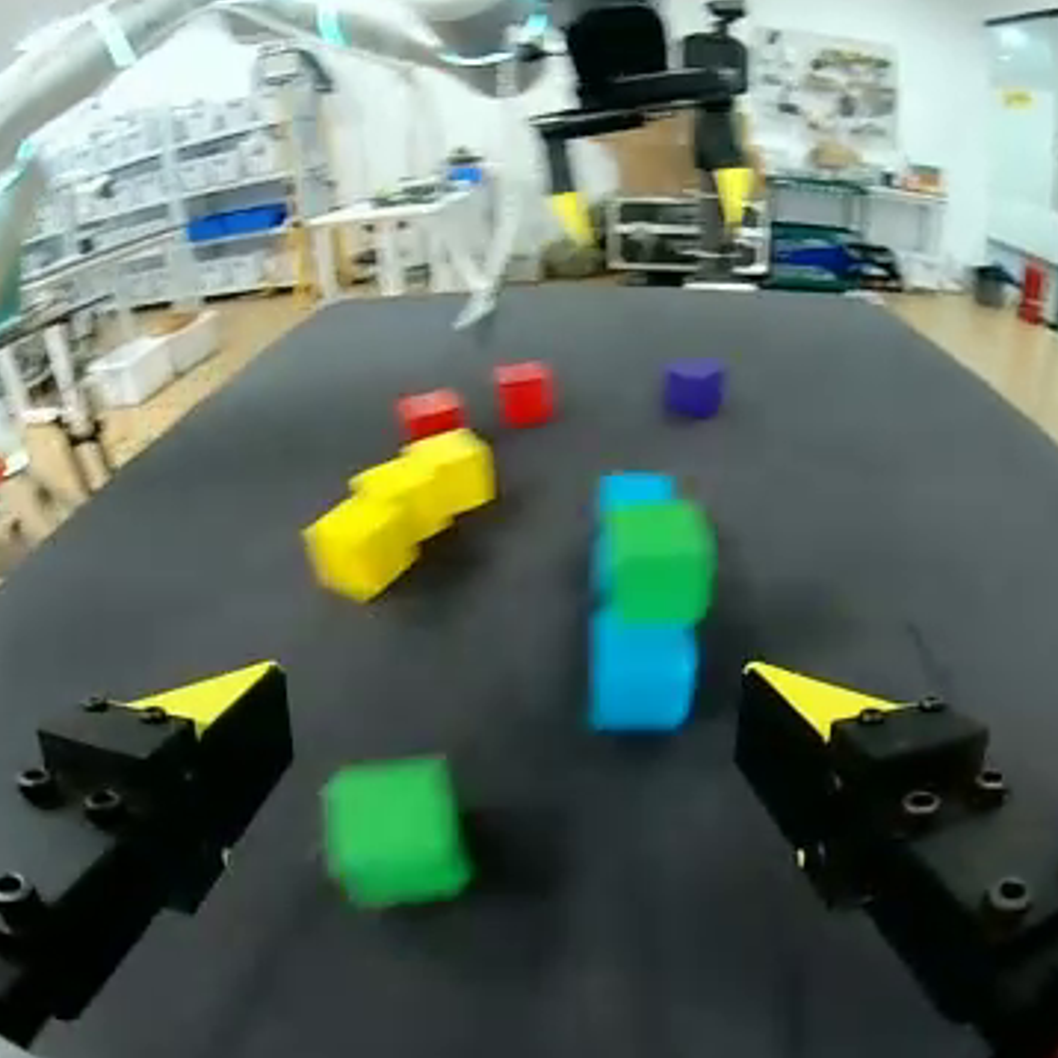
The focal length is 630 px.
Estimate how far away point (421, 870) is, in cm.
12.7
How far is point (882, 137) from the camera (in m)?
3.652
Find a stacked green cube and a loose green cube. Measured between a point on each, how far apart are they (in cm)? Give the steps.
Stacked green cube: at (657, 560), depth ≈ 18.4 cm
Loose green cube: at (397, 828), depth ≈ 13.3 cm
Difference in the image plane ≈ 9.4 cm
Depth difference = 18.4 - 13.3 = 5.1 cm
Total distance = √(difference in the image plane² + depth difference²) = √(9.4² + 5.1²) = 10.7 cm
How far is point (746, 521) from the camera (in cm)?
29.6
